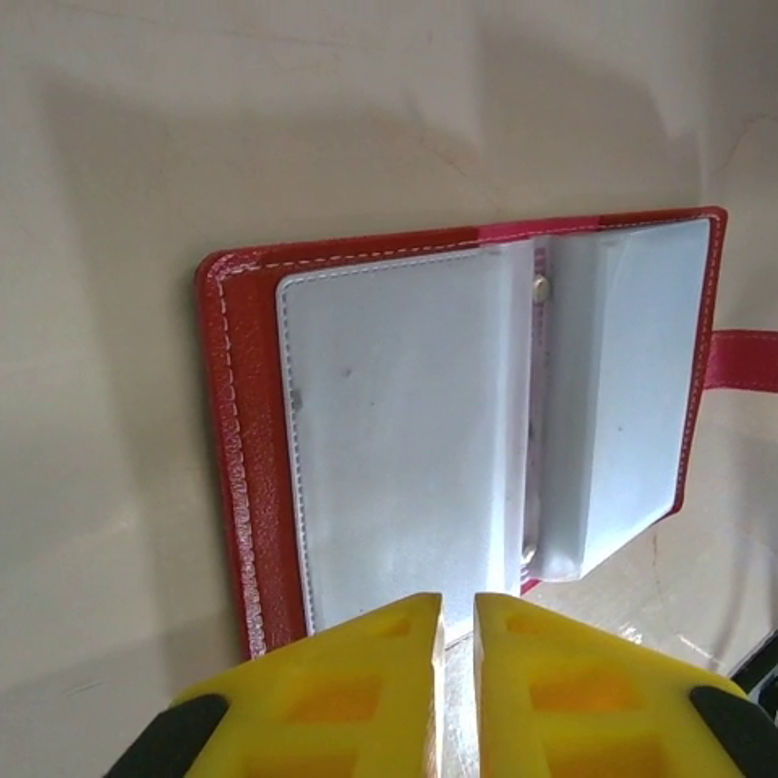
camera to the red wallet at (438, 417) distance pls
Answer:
Approx. 13.1 cm.
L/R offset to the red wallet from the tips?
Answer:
Left by 0.4 cm.
